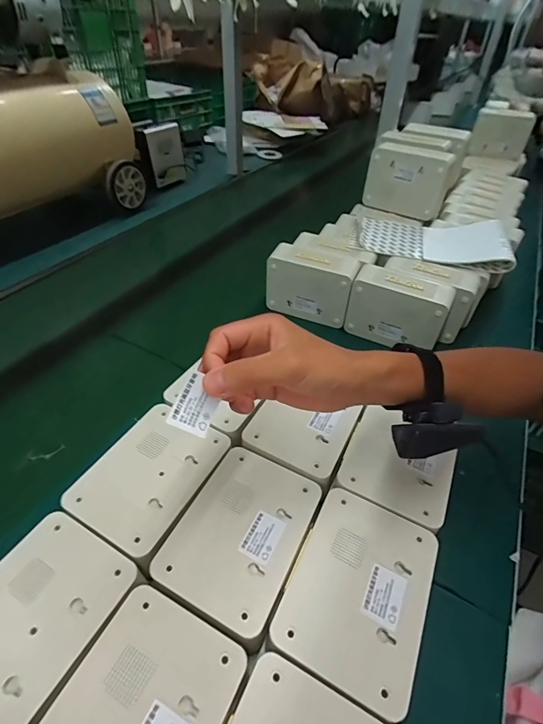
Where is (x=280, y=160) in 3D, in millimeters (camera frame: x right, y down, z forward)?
(31, -685, 1265)

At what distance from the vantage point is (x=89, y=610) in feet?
0.919

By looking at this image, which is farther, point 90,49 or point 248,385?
point 90,49

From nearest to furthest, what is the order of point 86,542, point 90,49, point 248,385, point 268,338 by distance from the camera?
point 248,385
point 268,338
point 86,542
point 90,49

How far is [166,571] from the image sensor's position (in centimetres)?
30.2

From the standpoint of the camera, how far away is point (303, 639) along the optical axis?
275 millimetres

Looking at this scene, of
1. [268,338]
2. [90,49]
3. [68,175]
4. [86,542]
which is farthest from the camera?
[90,49]

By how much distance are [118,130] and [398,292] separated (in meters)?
0.747

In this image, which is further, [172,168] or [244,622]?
[172,168]

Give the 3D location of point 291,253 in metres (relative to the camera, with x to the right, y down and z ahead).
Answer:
(0.031, -0.168, 0.575)

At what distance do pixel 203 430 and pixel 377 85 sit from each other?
2161 mm

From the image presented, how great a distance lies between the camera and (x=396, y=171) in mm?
659

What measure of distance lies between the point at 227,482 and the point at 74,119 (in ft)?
2.694

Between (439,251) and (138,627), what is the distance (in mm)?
725

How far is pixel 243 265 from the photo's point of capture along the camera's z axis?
1.299 m

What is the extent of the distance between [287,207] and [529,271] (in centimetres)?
74.1

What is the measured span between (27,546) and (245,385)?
0.235 meters

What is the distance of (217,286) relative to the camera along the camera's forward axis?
1300 millimetres

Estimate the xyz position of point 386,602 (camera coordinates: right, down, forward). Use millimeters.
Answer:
(91, 190, 293)

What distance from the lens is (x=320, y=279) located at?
1.854 ft

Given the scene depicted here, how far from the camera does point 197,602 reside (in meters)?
0.287

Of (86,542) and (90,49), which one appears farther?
(90,49)

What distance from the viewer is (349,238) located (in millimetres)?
607
